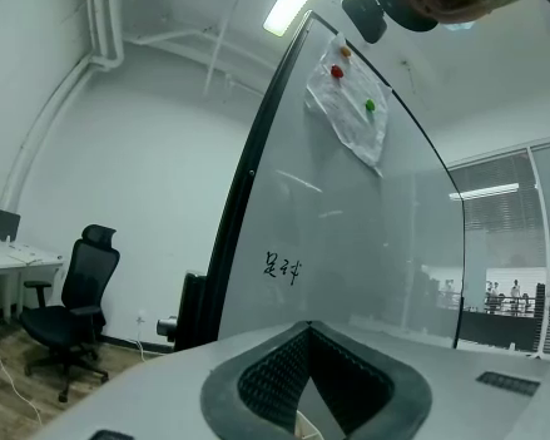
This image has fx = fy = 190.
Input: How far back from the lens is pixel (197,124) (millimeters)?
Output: roughly 2092 mm
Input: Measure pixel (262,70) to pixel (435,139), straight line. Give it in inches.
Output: roughly 87.4 in
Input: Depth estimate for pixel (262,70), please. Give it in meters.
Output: roughly 2.070 m
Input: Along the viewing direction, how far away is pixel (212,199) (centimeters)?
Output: roughly 212.4 cm
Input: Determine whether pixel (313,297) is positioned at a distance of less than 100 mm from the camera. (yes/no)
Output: no
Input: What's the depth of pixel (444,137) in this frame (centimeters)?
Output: roughly 146.9 cm
